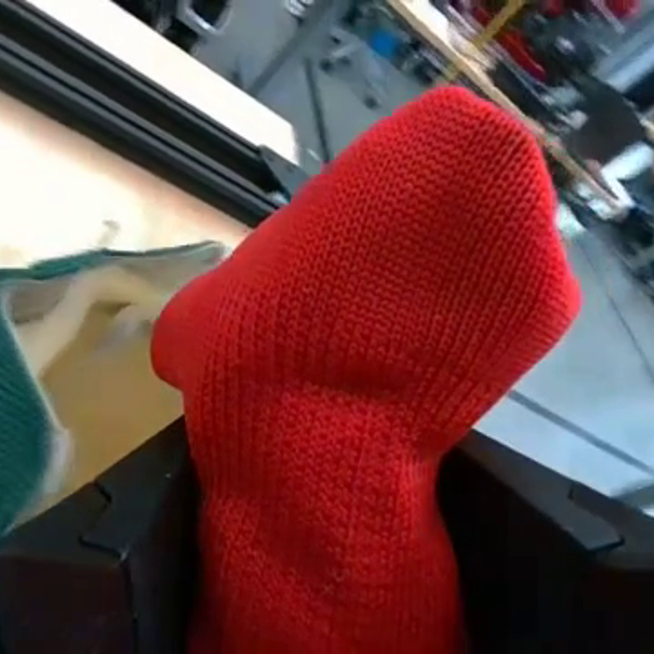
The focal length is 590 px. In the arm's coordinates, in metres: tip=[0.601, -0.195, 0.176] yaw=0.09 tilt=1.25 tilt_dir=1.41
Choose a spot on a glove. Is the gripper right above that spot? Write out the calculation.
Glove: at (373, 364)
Spot straight below the gripper: left of the image
Offset right in the image: about -0.016 m, after correcting for the viewing angle (in raw pixels, the point is right of the landing spot)
Offset up in the image: about -0.015 m
Image right, in the arm's axes = (cos(yaw), sin(yaw)) = (cos(0.09), sin(0.09)) = (0.996, 0.090)
Image up, in the arm's axes = (-sin(yaw), cos(yaw)) = (-0.090, 0.996)
Move = offset right * image right + offset up * image up = -0.016 * (0.996, 0.090) + (-0.015) * (-0.090, 0.996) = (-0.015, -0.016) m
New position = tip + move = (0.601, -0.195) + (-0.015, -0.016) = (0.586, -0.211) m
Distance to move = sqrt((-0.015)^2 + (-0.016)^2) = 0.022 m
Lined up (within 0.02 m)? 0.022 >= 0.02, so no
